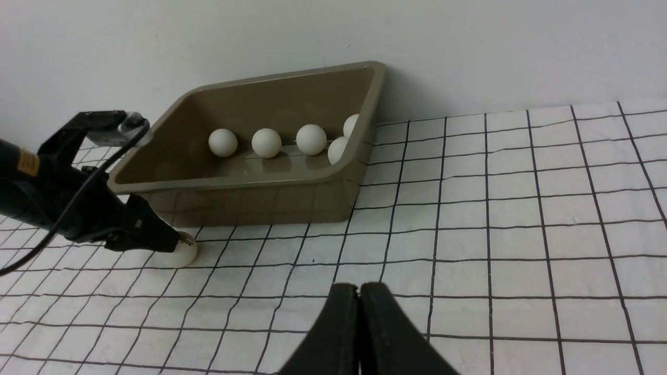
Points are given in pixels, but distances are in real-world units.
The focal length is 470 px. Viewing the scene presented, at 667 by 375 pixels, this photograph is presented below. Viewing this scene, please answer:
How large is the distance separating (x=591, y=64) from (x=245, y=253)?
1.428 feet

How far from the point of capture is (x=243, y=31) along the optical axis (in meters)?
0.61

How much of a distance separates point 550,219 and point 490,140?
145 millimetres

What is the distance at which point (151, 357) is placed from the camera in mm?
446

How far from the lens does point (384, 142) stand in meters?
0.61

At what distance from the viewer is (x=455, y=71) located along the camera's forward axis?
570 millimetres

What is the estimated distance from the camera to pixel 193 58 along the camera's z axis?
657 millimetres

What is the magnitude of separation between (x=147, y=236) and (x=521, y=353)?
0.35m

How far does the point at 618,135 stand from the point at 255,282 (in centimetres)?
40.8

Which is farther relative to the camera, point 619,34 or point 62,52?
point 62,52

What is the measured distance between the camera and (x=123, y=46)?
2.214 ft

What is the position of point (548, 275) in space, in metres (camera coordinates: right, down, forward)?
(0.170, 0.066, 0.393)

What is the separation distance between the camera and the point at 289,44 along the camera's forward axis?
0.60m

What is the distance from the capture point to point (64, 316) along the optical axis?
526mm

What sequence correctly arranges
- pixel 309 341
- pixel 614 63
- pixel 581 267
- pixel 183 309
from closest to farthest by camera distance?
pixel 309 341 → pixel 581 267 → pixel 183 309 → pixel 614 63

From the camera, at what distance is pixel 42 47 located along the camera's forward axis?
71.5cm

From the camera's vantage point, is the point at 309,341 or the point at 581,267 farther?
the point at 581,267

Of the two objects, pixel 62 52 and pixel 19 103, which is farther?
pixel 19 103

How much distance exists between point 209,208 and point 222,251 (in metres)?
0.05

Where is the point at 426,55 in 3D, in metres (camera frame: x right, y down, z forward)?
(0.099, -0.168, 0.567)

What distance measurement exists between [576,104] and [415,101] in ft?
0.62

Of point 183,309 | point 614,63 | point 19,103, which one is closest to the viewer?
point 183,309

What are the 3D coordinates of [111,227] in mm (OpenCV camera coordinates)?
(-206, 28, 420)
